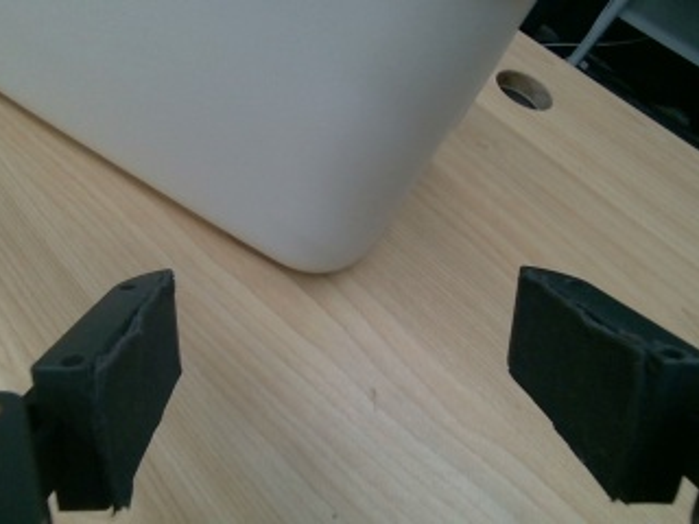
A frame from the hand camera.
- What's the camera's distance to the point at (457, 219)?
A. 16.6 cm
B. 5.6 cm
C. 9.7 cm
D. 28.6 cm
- D
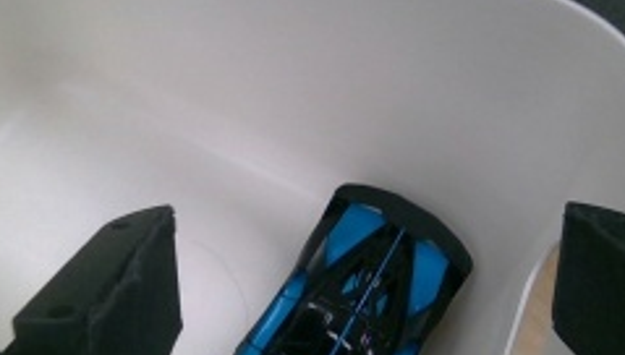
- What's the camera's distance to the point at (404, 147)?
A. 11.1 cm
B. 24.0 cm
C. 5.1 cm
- B
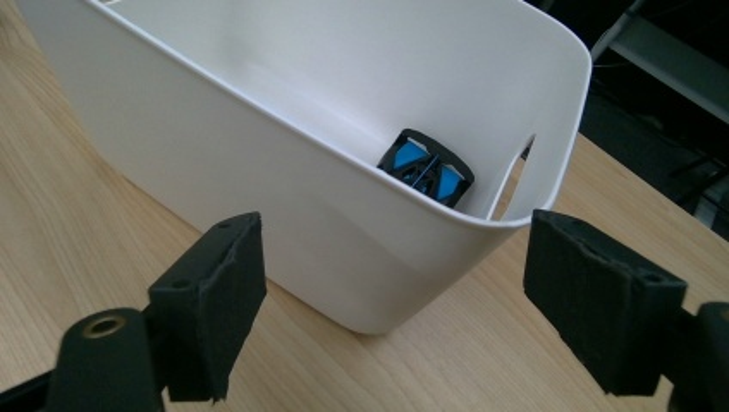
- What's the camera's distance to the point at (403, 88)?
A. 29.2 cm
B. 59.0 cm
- A
